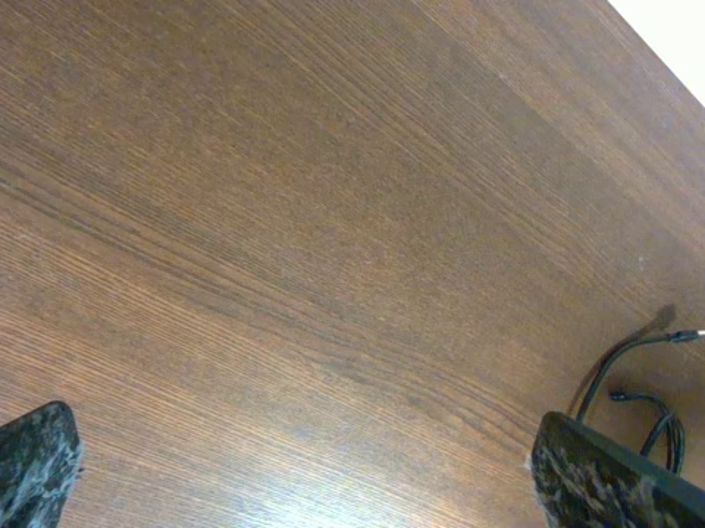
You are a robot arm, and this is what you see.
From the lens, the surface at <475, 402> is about forty centimetres away.
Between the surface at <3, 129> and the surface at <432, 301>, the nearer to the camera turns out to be the surface at <3, 129>.
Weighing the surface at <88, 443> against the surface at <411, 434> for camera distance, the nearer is the surface at <88, 443>.
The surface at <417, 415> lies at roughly thirty-seven centimetres from the camera.
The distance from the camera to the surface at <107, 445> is twenty-seven centimetres.
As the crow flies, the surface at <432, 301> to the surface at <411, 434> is ten centimetres.
